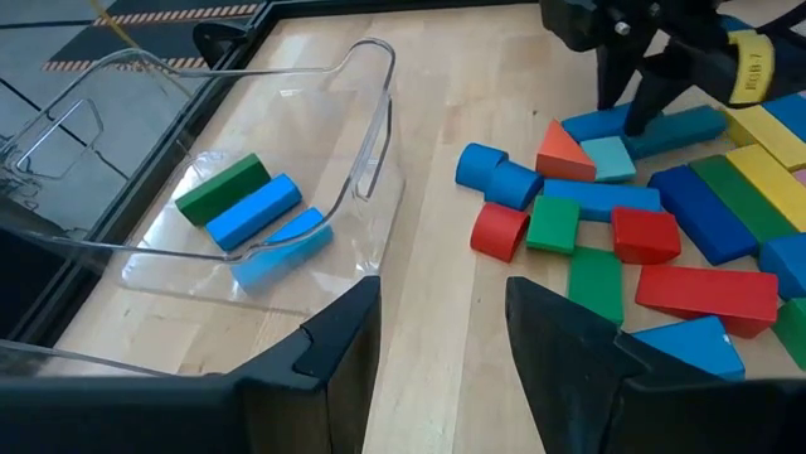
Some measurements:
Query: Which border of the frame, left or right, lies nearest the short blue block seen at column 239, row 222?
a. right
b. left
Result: b
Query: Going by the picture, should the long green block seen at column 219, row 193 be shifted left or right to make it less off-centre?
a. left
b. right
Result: b
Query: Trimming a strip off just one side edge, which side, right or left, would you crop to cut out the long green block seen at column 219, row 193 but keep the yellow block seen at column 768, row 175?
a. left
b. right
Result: a
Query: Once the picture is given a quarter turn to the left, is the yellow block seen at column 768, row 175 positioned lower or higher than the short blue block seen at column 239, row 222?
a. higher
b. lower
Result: a
